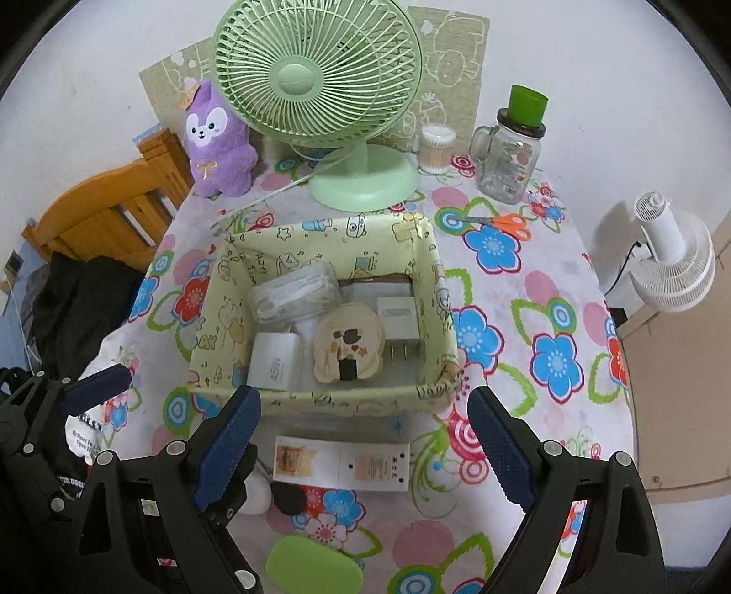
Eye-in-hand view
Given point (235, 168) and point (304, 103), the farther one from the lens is point (235, 168).
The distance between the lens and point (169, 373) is 28.3 cm.
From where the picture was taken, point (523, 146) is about 28.6 cm away.
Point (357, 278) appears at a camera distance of 30.8 cm.
